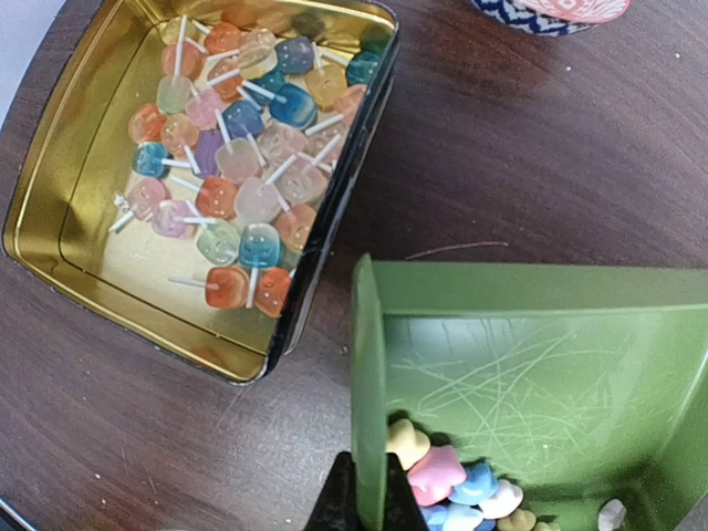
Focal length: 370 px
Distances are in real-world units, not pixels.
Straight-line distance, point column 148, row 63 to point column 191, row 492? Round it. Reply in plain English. From point column 148, row 63 to point column 191, row 492 it is 27 cm.
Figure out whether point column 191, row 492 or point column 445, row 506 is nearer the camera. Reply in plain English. The nearer to the camera, of point column 445, row 506 and point column 191, row 492, is point column 445, row 506.
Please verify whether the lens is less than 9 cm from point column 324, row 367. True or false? False
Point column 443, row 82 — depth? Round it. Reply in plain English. The z-distance from the camera to point column 443, row 82 is 19 cm.
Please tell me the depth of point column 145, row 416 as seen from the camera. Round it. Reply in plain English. The depth of point column 145, row 416 is 19 cm.
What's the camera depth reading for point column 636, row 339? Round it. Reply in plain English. Looking through the camera, point column 636, row 339 is about 13 cm away.
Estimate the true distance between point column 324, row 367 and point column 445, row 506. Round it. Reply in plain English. The real-world distance between point column 324, row 367 and point column 445, row 506 is approximately 9 cm.
